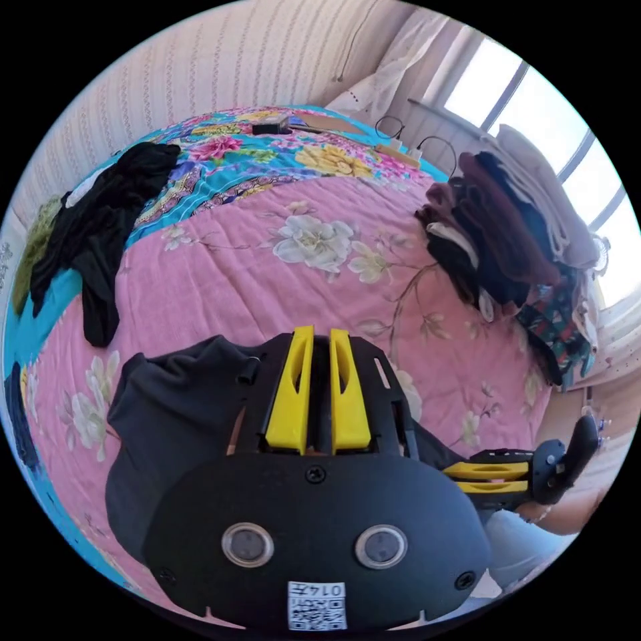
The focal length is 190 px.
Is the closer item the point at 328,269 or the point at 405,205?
the point at 328,269

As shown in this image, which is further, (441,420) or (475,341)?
(475,341)

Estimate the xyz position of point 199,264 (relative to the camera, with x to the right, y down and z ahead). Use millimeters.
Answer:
(-156, -80, 199)

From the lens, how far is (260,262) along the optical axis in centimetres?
21.3

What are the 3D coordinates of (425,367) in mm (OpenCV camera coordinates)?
(133, 52, 219)

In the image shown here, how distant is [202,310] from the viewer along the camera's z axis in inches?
7.11

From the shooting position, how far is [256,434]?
61 mm

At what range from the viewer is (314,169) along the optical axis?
331 millimetres

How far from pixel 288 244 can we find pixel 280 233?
0.079ft

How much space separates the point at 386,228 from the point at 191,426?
38.8 centimetres

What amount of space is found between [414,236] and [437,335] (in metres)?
0.189

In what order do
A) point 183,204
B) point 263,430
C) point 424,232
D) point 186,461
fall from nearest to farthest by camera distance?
point 263,430, point 186,461, point 183,204, point 424,232

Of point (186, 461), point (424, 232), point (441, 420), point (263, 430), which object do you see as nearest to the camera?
point (263, 430)

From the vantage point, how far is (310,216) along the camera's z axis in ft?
0.849

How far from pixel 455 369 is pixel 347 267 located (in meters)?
0.211

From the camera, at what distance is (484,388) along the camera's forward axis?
22.6 cm

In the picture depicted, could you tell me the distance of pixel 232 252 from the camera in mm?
212

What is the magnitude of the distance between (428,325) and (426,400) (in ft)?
0.336

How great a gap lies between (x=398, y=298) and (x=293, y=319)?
0.143 m

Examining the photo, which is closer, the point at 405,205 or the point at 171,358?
the point at 171,358

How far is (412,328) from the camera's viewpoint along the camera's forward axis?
232mm

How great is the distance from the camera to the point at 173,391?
13.8 centimetres

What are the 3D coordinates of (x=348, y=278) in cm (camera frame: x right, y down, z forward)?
(3.2, -6.1, 23.1)
